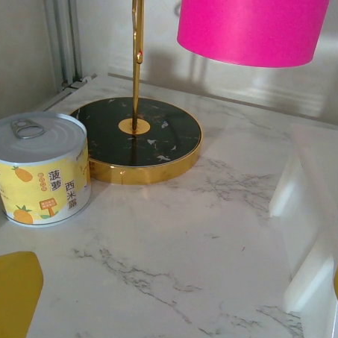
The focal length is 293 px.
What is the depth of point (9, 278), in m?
0.080
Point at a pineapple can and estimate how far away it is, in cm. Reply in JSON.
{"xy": [37, 168], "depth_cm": 19.9}
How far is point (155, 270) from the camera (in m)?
0.214
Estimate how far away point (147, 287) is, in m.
0.204
